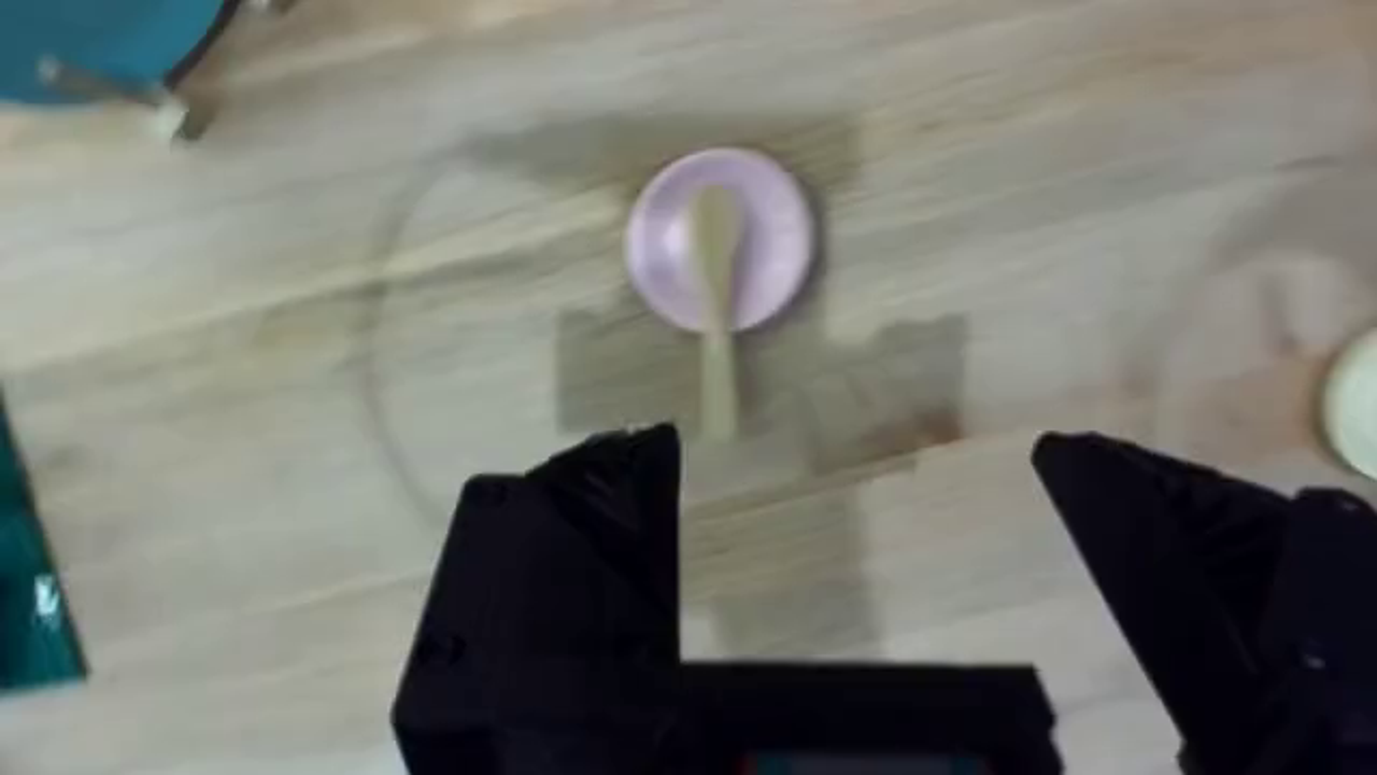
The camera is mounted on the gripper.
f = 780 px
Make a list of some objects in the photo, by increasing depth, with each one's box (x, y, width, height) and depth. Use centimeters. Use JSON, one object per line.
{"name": "beige spoon", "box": [691, 185, 53, 256], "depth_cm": 34.4}
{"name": "pink round dish", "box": [626, 149, 187, 183], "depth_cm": 34.9}

